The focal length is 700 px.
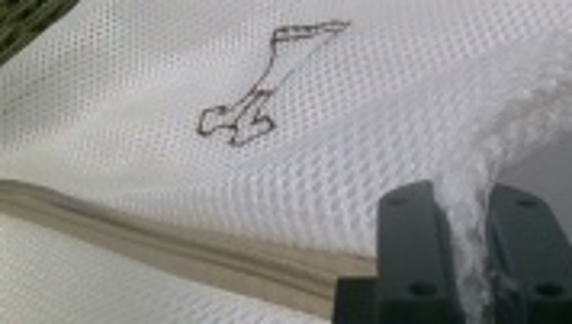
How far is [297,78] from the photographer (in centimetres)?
29.5

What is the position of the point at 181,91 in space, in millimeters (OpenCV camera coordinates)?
(-46, -32, 333)

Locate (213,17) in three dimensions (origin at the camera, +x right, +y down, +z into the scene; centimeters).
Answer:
(-3.4, -7.1, 35.8)

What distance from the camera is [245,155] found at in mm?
277

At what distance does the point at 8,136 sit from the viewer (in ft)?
1.22

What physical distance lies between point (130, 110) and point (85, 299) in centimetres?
12.5

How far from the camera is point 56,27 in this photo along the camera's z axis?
40.3 centimetres

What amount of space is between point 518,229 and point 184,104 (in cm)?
24.3

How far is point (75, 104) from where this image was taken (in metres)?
0.37

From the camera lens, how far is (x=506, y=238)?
91mm

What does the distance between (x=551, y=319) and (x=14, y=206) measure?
272mm

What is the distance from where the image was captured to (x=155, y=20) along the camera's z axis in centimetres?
37.4

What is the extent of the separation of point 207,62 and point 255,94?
0.05 m

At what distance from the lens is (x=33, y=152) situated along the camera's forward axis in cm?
35.4

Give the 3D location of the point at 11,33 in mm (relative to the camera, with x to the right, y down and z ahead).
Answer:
(-147, -69, 411)

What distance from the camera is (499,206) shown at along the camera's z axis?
109 mm
